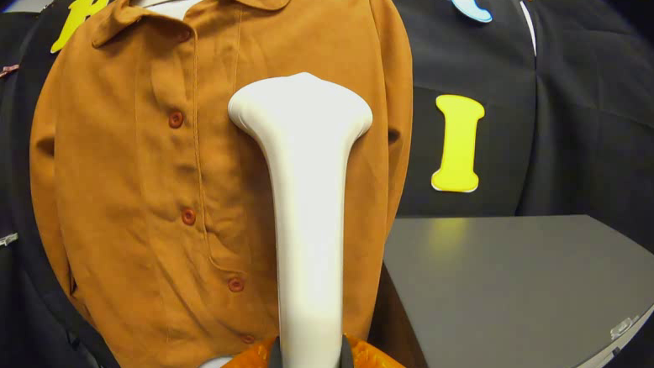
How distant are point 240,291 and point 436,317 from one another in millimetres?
169

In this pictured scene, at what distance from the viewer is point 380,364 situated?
0.302ft

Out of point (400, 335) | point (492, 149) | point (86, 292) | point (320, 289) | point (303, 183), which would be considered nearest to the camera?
point (320, 289)

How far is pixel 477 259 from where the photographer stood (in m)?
0.250

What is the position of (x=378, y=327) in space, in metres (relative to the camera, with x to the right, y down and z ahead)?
(0.052, 0.155, 0.227)

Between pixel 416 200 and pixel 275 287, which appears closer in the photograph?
pixel 275 287

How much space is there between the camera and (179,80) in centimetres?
20.0

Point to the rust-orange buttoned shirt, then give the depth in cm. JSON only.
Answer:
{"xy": [139, 176], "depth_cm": 20.7}

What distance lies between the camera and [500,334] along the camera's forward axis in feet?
0.436

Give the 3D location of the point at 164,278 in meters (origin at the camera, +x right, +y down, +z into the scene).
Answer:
(-0.158, 0.100, 0.217)

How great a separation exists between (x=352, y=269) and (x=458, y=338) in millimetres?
113

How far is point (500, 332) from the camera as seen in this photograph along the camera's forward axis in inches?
5.33

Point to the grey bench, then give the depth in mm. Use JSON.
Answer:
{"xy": [508, 295], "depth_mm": 179}

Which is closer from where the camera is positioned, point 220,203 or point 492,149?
point 220,203

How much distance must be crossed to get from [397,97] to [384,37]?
0.248ft

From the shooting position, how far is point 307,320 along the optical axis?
4.26 inches

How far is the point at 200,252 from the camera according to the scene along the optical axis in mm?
216

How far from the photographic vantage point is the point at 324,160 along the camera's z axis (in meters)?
0.144

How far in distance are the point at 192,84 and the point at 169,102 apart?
2.6 centimetres
